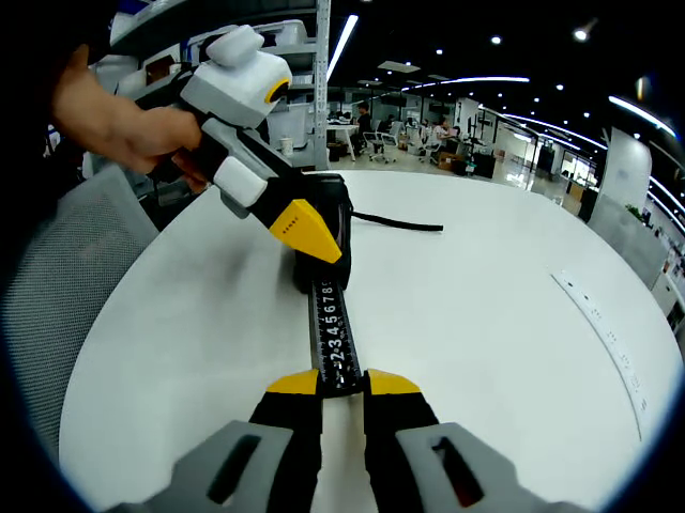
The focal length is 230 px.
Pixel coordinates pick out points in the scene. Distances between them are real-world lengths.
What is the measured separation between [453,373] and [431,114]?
652.1 centimetres

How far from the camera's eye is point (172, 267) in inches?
8.28

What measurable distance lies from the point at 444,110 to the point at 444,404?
262.92 inches

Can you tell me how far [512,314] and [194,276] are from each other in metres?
0.321

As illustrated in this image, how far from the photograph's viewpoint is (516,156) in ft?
12.678

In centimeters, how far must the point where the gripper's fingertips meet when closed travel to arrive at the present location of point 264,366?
5.9

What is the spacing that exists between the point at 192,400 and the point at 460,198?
0.516 m

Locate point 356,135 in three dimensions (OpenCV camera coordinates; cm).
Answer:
(20.6, -255.1, 394.0)

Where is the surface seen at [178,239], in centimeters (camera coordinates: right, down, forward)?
(-24.4, -3.6, 26.2)

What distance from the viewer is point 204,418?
0.095 metres

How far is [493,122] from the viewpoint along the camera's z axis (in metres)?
4.070

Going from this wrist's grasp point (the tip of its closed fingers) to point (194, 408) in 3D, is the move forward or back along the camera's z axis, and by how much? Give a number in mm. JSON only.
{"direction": "back", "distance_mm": 27}

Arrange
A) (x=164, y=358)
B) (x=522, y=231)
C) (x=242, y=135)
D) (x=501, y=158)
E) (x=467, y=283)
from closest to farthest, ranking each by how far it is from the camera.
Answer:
1. (x=164, y=358)
2. (x=242, y=135)
3. (x=467, y=283)
4. (x=522, y=231)
5. (x=501, y=158)

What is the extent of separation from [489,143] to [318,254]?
5716mm

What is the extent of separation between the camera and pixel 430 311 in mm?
176

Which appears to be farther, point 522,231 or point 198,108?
point 522,231

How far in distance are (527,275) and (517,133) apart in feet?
21.331

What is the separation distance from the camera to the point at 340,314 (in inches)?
5.89

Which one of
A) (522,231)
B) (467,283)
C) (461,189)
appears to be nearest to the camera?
(467,283)

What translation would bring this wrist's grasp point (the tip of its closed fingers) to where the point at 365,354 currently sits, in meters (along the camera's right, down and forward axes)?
(0.009, -0.001, 0.019)

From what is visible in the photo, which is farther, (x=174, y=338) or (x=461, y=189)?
(x=461, y=189)

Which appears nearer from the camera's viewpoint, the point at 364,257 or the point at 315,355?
the point at 315,355

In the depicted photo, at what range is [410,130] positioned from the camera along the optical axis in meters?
4.538

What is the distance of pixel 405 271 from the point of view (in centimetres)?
21.7

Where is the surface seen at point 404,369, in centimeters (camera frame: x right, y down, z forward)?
(3.8, 6.9, 13.5)

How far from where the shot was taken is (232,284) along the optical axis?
19.4cm

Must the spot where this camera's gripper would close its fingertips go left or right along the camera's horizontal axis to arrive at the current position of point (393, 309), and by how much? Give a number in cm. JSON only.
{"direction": "right", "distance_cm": 3.4}
